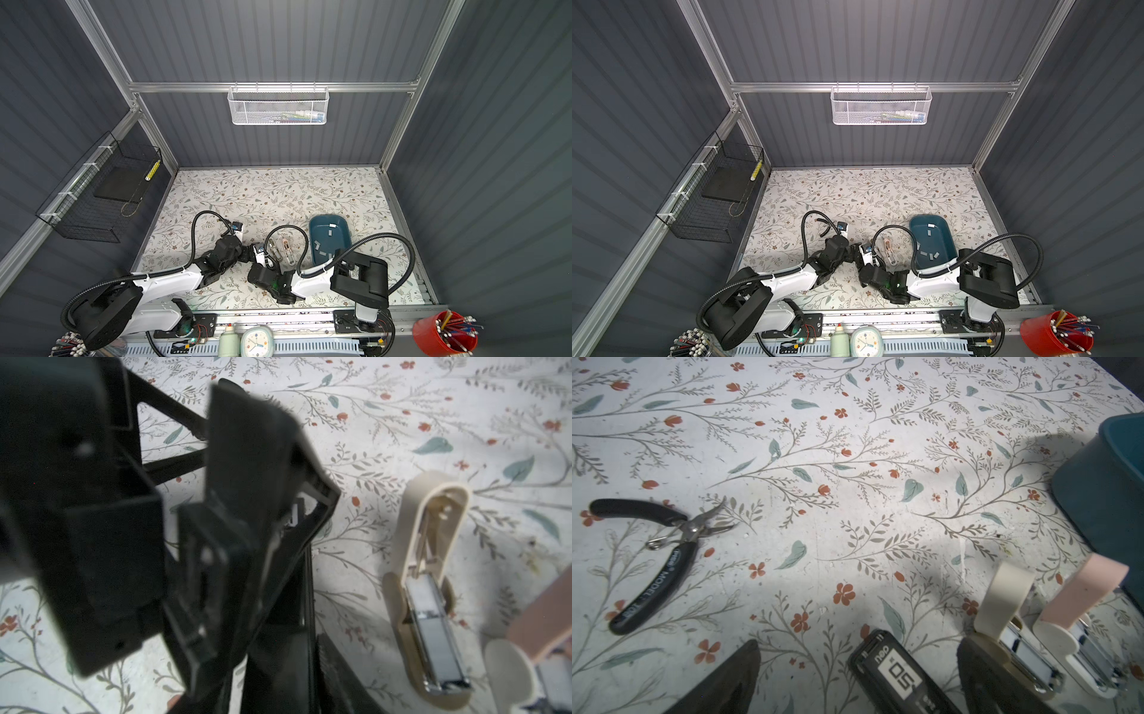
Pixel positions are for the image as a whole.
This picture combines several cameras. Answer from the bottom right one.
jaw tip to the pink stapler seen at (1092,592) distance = 143 millimetres
